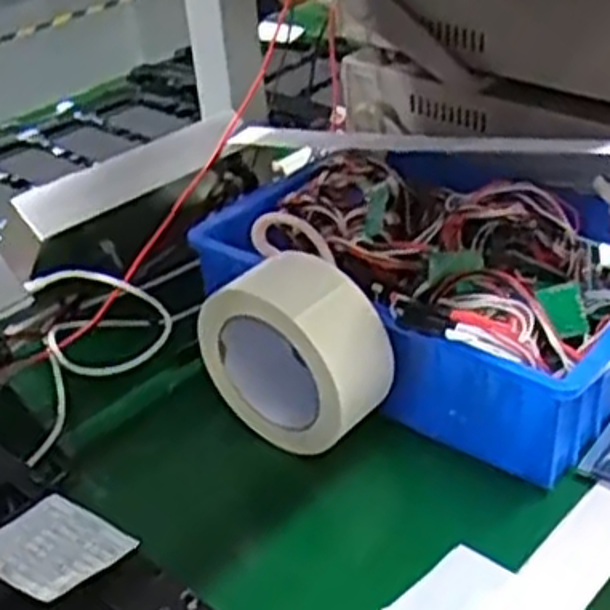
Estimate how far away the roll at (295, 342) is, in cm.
59.0
